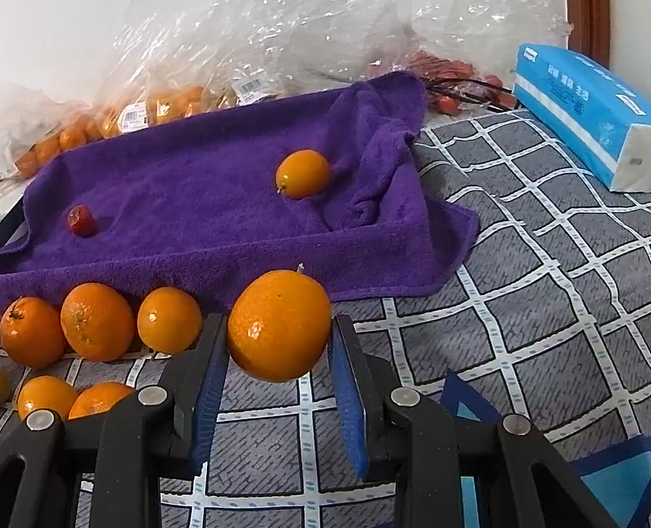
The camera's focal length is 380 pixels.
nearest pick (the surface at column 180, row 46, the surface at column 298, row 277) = surface at column 298, row 277
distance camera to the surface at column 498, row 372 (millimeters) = 142
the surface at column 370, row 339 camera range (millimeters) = 169
